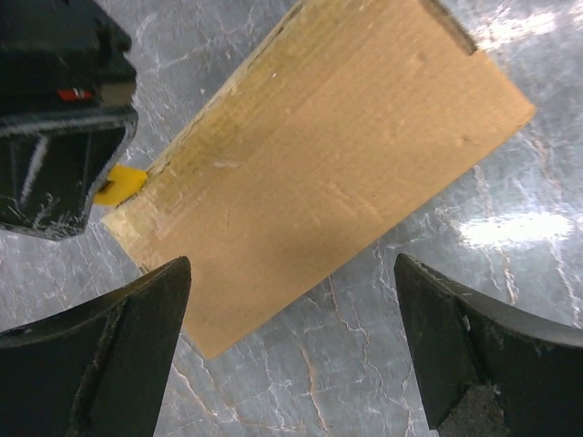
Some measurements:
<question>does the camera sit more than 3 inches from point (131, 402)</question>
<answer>Yep</answer>
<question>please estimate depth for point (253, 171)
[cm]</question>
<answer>16.1 centimetres</answer>
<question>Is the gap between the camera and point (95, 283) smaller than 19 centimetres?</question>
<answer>Nope</answer>
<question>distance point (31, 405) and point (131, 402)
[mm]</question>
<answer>39 millimetres</answer>
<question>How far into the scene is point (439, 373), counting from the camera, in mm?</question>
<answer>105 millimetres</answer>
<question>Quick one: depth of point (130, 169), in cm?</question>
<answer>16.8 centimetres</answer>
